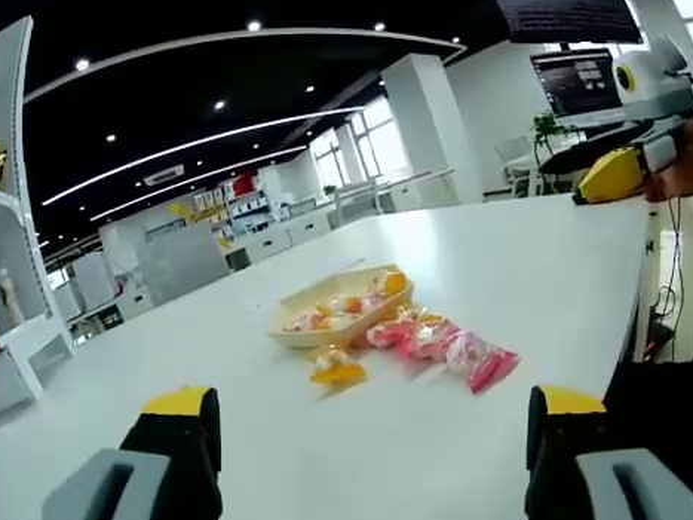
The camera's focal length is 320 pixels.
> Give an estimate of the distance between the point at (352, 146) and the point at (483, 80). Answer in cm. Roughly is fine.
257 cm
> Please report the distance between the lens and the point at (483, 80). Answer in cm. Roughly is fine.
413 cm
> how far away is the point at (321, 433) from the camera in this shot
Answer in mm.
228 mm
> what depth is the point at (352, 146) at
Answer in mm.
5362 mm
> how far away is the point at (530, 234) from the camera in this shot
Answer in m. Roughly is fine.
0.49 m
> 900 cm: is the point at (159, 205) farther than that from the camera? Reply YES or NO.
NO
